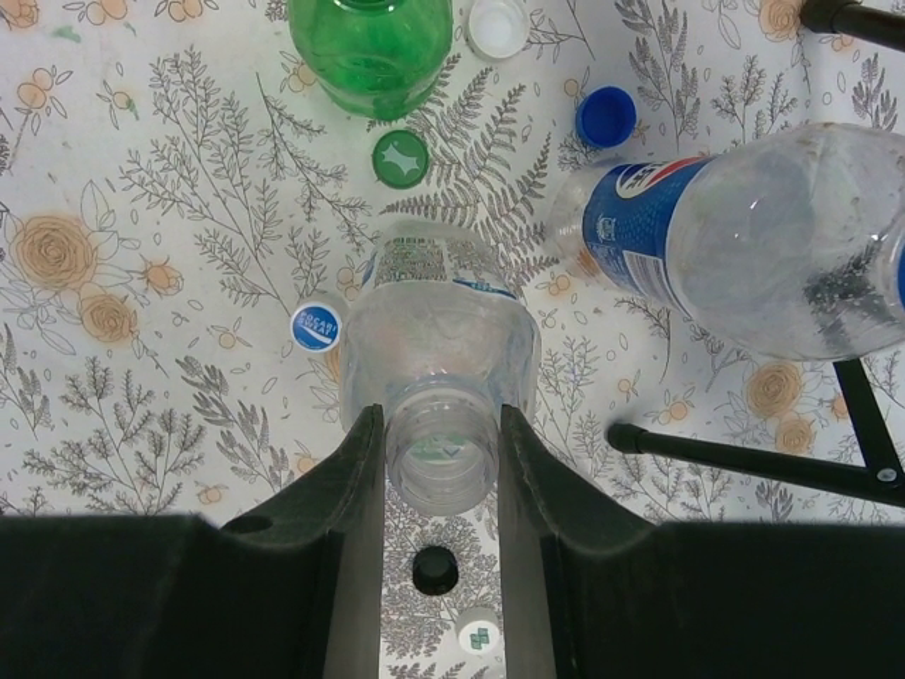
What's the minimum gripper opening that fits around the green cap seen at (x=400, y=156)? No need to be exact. 28 mm
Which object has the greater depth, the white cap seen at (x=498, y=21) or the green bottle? the white cap
